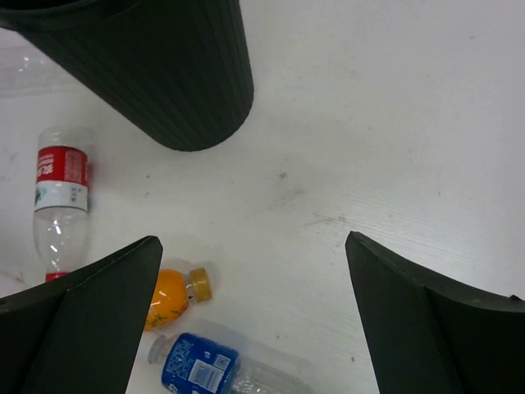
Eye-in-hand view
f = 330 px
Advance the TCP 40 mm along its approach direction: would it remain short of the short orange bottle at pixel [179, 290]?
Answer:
yes
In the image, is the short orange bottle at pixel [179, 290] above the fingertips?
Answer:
No.
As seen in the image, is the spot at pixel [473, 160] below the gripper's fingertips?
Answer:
No.
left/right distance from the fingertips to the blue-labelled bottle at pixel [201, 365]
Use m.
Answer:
Roughly 0.060 m to the left.
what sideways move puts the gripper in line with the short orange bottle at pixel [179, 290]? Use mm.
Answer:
Roughly 92 mm to the left.
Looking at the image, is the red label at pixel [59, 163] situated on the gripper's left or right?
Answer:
Left, I think.
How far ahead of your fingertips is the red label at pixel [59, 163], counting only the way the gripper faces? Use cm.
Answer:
About 23.5 cm along the axis.
